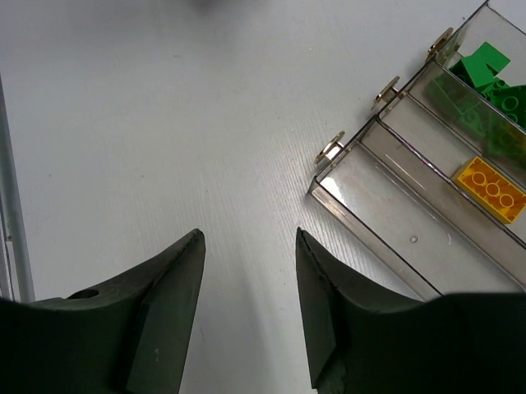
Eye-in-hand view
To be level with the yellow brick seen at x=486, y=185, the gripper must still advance 0.126 m.
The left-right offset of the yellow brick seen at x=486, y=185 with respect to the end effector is 0.221 m right.
